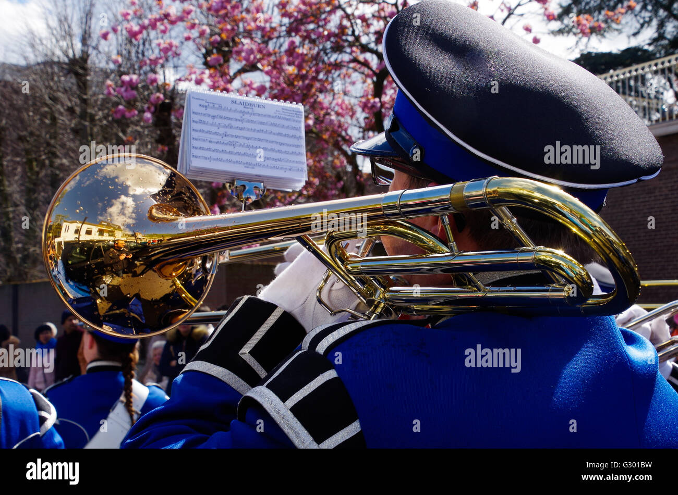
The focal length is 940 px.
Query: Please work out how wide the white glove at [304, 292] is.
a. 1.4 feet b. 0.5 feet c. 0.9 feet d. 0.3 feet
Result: d
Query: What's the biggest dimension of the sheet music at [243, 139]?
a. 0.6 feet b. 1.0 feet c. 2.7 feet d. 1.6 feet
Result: a
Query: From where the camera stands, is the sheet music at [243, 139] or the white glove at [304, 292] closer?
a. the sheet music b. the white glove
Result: b
